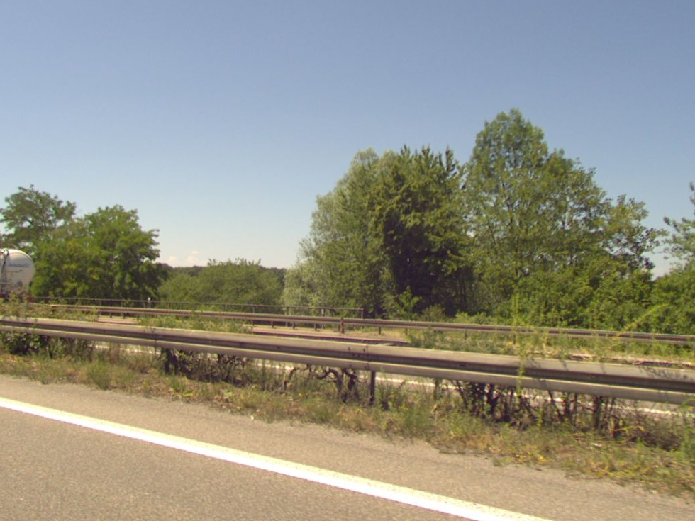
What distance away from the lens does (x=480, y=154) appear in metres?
36.2

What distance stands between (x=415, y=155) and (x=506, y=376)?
34.5 m

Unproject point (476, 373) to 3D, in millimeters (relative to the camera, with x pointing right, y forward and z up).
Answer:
(1320, 7409, -1135)

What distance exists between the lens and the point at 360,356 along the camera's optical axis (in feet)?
27.3

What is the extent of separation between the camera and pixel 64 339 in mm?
12950

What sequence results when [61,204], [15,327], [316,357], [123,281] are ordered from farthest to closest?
[61,204], [123,281], [15,327], [316,357]

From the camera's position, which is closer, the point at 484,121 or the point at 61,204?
the point at 484,121

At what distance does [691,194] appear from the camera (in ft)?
115

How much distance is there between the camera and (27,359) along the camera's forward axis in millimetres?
12582

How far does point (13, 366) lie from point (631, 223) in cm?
3205

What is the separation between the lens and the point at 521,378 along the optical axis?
718 centimetres

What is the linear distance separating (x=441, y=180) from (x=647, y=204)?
11.3 meters

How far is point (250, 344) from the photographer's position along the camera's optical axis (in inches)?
372

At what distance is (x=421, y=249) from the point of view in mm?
33991

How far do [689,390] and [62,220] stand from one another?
62.9 meters

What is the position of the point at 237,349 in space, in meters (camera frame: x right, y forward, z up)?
(-1.50, 9.52, -1.18)

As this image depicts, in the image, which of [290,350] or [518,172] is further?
[518,172]

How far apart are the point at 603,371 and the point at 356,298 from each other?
34350 millimetres

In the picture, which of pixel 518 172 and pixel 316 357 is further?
pixel 518 172

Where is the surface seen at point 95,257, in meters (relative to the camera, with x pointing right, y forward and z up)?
(-17.97, 49.22, 0.22)

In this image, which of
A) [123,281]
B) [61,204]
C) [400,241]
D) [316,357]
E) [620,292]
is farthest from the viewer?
[61,204]

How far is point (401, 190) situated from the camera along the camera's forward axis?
3476 cm

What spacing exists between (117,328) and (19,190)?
54343mm
